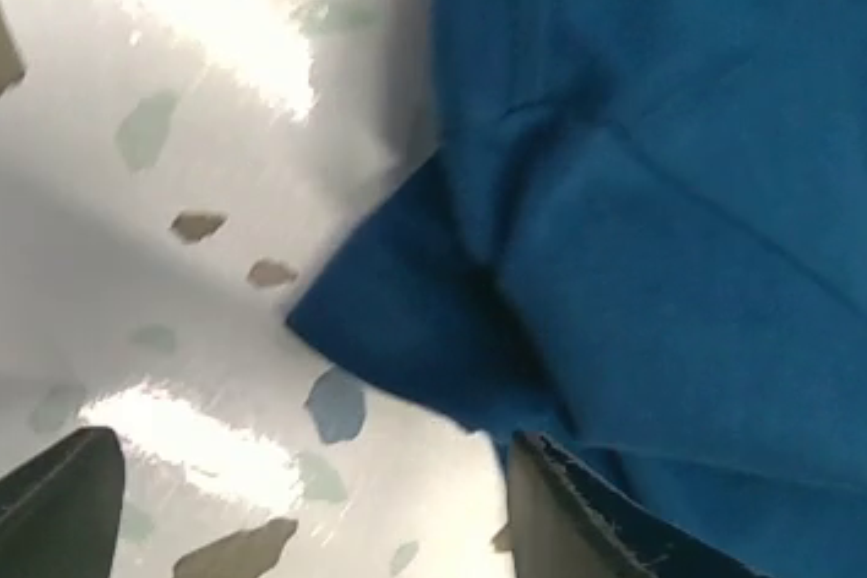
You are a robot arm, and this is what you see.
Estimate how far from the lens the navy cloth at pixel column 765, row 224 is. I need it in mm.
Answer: Somewhere near 208 millimeters.
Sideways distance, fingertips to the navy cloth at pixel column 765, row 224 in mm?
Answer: 96 millimeters right, roughly.
